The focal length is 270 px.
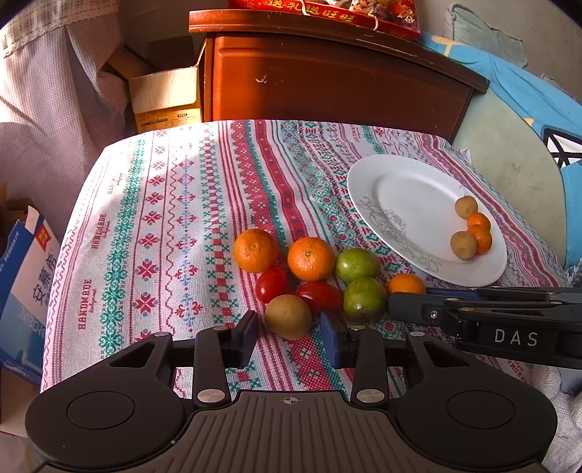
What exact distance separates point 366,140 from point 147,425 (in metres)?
0.407

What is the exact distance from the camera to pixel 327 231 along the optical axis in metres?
0.231

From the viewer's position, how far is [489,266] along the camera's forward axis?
223 mm

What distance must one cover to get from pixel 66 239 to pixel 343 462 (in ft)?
0.875

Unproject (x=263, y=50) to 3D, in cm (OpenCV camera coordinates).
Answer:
(-3.6, -25.2, 27.2)

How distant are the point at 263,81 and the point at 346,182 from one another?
0.587 ft

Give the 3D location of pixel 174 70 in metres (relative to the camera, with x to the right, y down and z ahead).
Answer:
(-0.203, -0.313, 0.360)

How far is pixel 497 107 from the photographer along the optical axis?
0.328 meters

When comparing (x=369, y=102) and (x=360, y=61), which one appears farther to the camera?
(x=369, y=102)

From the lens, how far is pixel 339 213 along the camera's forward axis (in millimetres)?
251

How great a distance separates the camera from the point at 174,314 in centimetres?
16.0

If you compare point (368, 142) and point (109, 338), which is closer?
point (109, 338)

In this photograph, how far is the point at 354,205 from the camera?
0.241 metres

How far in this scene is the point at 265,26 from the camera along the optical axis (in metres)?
0.236

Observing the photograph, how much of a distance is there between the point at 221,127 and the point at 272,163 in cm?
8.7

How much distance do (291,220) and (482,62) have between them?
0.494 metres

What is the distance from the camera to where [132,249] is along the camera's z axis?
0.188 m

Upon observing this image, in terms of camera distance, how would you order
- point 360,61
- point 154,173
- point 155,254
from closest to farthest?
1. point 155,254
2. point 154,173
3. point 360,61

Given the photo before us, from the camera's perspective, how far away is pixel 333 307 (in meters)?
0.176

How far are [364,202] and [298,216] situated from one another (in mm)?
66

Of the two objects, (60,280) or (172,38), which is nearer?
(60,280)

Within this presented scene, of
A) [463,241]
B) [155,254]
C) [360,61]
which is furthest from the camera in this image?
[360,61]

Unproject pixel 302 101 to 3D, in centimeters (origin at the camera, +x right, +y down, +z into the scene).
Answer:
(1.4, -21.0, 34.0)
